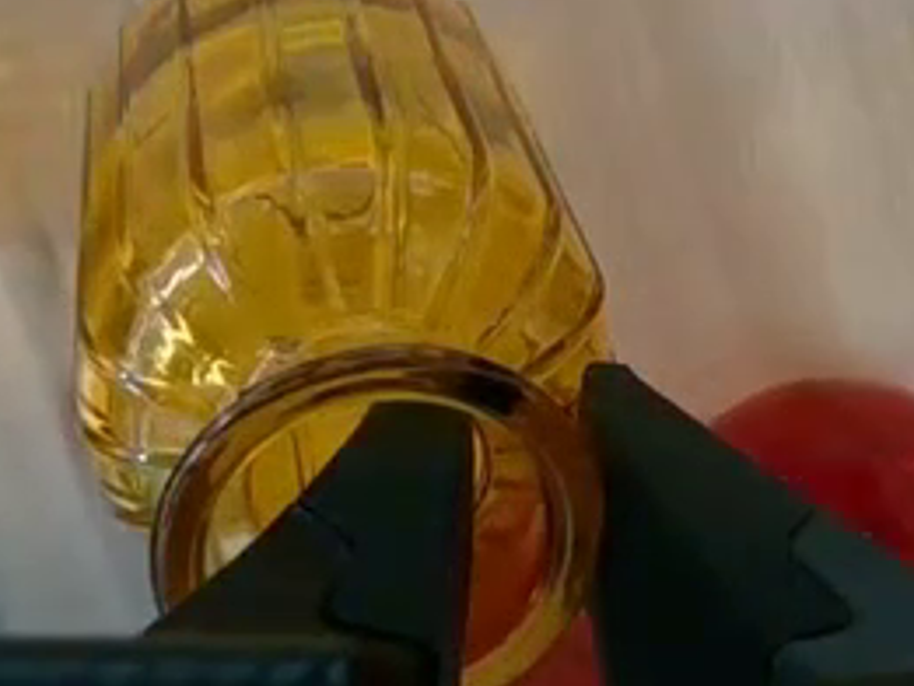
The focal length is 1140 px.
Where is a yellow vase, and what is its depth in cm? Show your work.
Pixel: (334, 250)
Endpoints: (77, 306), (602, 326)
Span in pixels = sqrt((602 - 77)^2 + (326 - 306)^2) = 525 px
True span ≈ 5.2 cm
Distance = focal length * true span / span in pixels = 1140 * 5.2 / 525 = 11.3 cm
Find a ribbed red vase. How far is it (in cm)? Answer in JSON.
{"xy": [863, 442], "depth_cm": 18.2}
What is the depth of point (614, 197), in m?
0.212
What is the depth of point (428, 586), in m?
0.064
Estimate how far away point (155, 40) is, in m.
0.139
